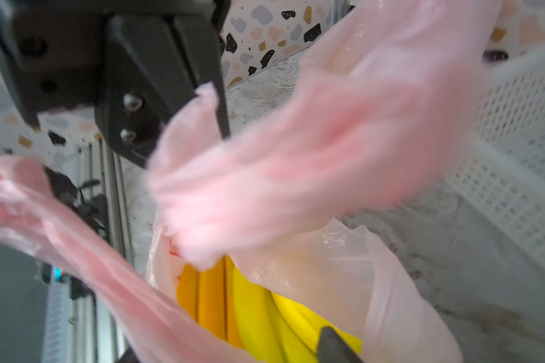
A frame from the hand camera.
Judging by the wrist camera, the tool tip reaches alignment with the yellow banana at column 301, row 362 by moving down.
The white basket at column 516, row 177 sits 28 cm from the gripper's fingertips.
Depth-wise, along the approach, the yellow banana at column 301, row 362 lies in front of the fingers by 6 cm.
